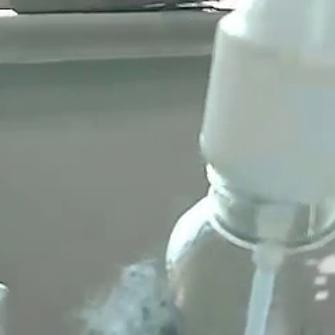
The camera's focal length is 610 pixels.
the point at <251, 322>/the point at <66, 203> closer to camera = point at <251, 322>
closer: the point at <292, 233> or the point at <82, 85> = point at <292, 233>
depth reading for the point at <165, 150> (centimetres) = 46.4
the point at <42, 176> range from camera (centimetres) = 44.4
